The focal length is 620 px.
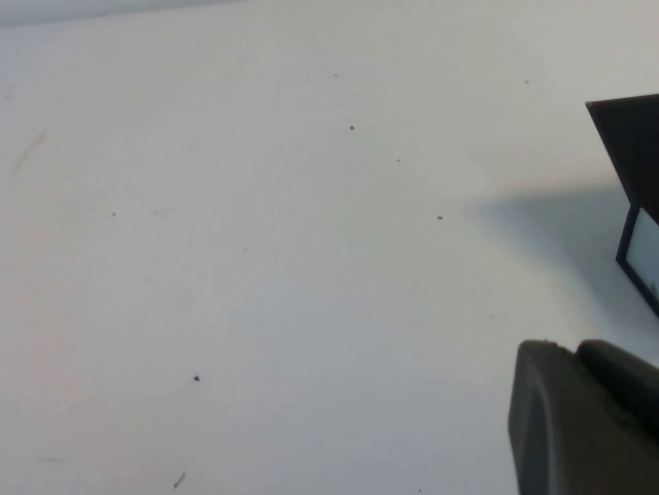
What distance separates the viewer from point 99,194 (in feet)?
1.363

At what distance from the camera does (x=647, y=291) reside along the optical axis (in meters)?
0.290

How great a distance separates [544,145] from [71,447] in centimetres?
31.6

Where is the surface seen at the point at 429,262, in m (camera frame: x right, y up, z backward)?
(0.056, -0.004, -0.331)

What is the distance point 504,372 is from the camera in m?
0.273

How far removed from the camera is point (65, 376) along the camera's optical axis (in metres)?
0.304

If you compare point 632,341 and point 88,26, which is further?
point 88,26

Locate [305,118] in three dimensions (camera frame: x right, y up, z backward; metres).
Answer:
(-0.015, 0.102, -0.459)

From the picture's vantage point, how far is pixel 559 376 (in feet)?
0.307

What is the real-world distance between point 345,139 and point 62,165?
0.203 m

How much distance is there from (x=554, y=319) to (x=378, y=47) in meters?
0.319

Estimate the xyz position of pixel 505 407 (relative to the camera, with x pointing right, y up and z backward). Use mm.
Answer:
(75, -63, -261)

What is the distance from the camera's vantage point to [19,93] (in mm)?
541

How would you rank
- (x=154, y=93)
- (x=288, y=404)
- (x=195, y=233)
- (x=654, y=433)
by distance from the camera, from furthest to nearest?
(x=154, y=93), (x=195, y=233), (x=288, y=404), (x=654, y=433)

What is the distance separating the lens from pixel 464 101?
44.8 cm

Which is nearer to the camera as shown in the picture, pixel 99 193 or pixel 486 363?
pixel 486 363

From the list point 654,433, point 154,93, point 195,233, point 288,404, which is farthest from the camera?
point 154,93

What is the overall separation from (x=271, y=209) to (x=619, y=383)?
305mm

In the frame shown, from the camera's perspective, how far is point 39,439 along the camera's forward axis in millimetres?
279

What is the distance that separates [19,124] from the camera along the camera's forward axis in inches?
19.58

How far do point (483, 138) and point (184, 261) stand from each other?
0.684 ft

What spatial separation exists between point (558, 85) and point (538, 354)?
39.2 cm

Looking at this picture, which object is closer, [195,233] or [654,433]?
[654,433]
